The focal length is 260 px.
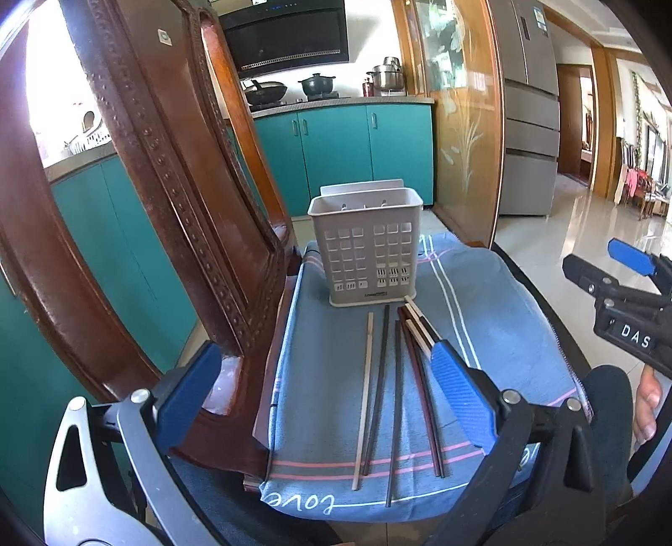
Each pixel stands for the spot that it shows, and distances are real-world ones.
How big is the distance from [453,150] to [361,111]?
592mm

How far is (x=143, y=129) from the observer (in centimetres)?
13.3

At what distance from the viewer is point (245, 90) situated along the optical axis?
1.345 m

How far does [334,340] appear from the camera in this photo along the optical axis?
33.1 cm

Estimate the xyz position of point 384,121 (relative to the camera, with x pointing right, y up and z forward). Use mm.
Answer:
(359, 921, 1360)

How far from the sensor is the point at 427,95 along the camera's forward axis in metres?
1.361

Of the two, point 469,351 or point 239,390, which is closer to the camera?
point 239,390

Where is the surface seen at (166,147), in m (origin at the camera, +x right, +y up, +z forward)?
(-0.128, 0.100, 0.160)

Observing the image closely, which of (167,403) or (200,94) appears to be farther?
(200,94)

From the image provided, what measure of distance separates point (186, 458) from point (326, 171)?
1.629 meters

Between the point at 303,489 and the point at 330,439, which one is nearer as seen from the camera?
the point at 303,489

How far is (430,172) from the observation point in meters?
1.537

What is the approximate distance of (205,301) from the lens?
0.647 ft

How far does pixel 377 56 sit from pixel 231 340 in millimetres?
2215

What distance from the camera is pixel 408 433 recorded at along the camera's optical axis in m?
0.217

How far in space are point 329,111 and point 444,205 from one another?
93.5 centimetres

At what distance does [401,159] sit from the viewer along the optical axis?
4.916 ft

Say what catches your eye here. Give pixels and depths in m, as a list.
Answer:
- blue striped cloth (495,336): 0.288 m
- grey perforated utensil basket (365,248): 0.333 m
